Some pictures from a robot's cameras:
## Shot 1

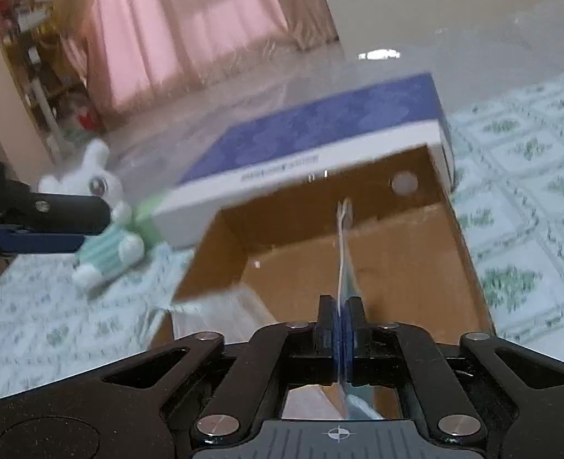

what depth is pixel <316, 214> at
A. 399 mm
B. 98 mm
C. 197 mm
A
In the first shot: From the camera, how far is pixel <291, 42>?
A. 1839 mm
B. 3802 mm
A
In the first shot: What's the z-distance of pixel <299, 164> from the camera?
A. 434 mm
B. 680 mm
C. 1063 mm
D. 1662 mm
A
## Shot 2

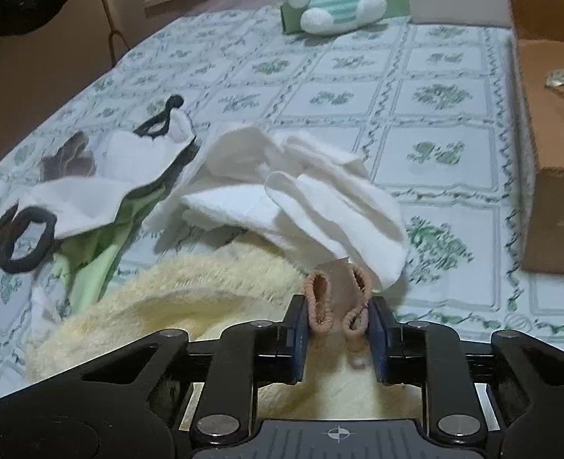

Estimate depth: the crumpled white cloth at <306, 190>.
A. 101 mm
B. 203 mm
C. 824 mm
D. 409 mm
B
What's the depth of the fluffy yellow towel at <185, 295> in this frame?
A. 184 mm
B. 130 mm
A
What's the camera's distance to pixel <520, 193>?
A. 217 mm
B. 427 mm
A
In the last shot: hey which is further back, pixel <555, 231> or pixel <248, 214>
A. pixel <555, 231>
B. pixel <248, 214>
B
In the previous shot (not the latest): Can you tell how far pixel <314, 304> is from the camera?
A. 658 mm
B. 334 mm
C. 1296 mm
B
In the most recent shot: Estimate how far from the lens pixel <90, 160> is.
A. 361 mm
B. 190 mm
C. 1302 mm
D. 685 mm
A
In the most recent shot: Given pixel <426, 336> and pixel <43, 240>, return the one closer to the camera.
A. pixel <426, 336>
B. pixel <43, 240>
A
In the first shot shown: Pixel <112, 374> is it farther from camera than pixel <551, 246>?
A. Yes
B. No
B
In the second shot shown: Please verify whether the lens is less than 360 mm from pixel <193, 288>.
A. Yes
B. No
A
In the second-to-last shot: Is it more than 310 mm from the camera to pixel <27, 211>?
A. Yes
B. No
B
